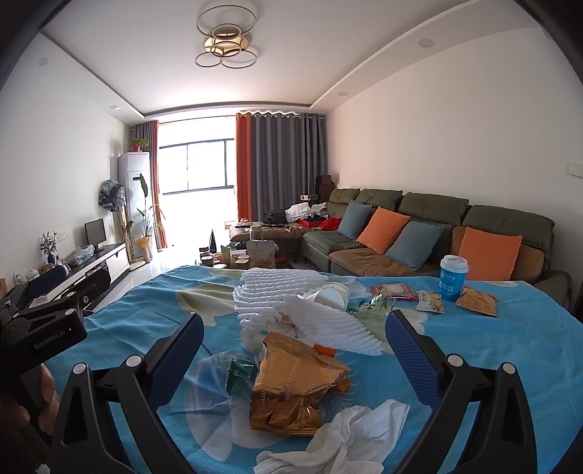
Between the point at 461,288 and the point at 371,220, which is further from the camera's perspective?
the point at 371,220

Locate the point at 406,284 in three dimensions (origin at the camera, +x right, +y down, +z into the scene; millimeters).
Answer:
(224, 63, 401)

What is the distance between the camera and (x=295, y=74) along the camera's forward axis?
214.0 centimetres

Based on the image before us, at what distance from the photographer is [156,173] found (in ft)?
9.625

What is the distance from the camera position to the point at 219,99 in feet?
8.500

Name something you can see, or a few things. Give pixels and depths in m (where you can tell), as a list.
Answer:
- tissue (349, 434): 0.129 m
- blue cup (453, 276): 0.329 m
- gold wrapper (291, 386): 0.161 m
- blue flowered cloth (491, 350)

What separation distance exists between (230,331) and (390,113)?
260.7cm

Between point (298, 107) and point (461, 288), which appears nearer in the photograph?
point (461, 288)

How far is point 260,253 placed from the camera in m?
1.231

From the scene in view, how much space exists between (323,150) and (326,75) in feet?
4.761

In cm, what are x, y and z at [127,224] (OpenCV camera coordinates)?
(-234.1, -40.7, 251.5)

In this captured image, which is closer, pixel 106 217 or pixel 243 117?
pixel 106 217

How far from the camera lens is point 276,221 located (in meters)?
3.026

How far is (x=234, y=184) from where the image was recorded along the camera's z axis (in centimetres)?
342.1

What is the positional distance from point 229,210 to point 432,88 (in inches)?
136.42

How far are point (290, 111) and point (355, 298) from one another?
3.737m

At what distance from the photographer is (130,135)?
2.585 metres

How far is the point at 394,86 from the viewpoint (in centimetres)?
178.2
